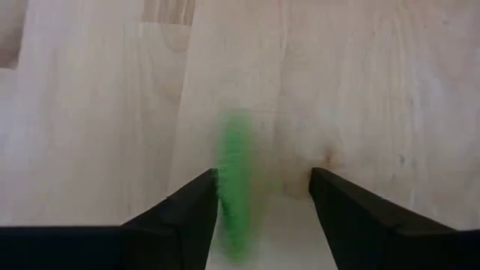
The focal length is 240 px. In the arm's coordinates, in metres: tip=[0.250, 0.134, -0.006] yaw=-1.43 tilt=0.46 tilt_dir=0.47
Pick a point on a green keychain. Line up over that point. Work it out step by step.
Green keychain: at (236, 162)
Where the gripper would land: (265, 178)
Gap right in the image ≈ -0.012 m
Gap up in the image ≈ 0.008 m
Image right, in the arm's axes = (cos(yaw), sin(yaw)) = (cos(-1.43), sin(-1.43)) = (0.140, -0.990)
Image up, in the arm's axes = (-sin(yaw), cos(yaw)) = (0.990, 0.140)
Move = gap right × image right + gap up × image up = -0.012 × (0.140, -0.990) + 0.008 × (0.990, 0.140) = (0.006, 0.013) m
Target = tip + move = (0.250, 0.134) + (0.006, 0.013) = (0.256, 0.147) m
Distance to move = √(0.006² + 0.013²) = 0.014 m
Lined up before the move (within 0.02 m)? 0.014 < 0.02, so yes
